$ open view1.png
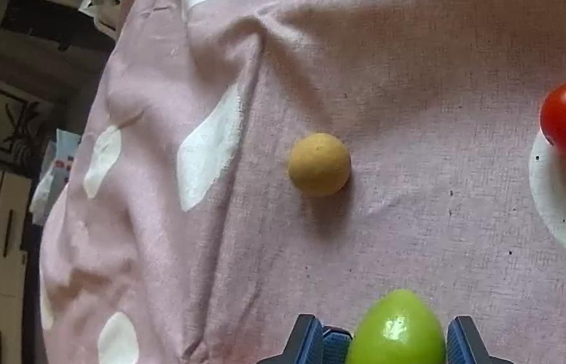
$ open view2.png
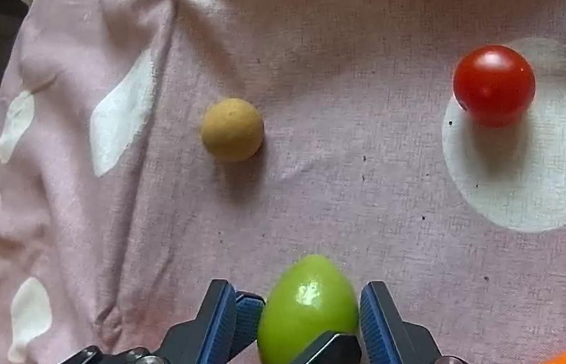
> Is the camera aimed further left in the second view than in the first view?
no
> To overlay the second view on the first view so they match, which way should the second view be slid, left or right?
right
